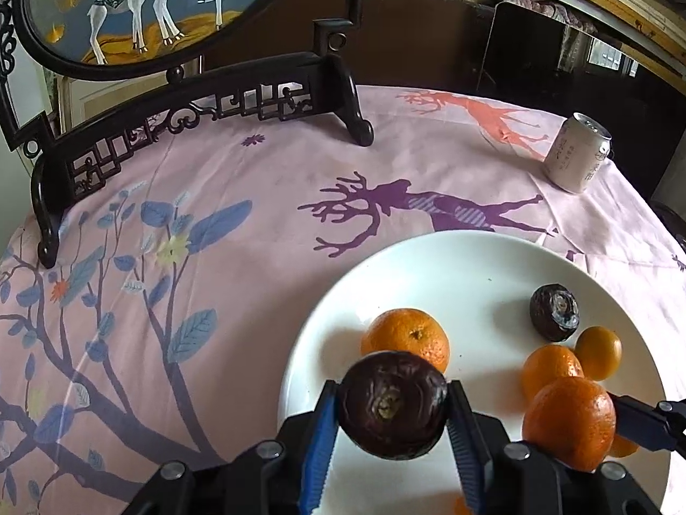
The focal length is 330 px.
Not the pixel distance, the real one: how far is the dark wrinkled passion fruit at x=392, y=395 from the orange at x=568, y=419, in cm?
About 6.9 centimeters
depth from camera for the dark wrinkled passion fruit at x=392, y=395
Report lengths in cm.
About 11.0 centimeters
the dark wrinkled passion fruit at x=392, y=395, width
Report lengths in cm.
About 3.7 centimeters
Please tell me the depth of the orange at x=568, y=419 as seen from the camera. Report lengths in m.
About 0.108 meters
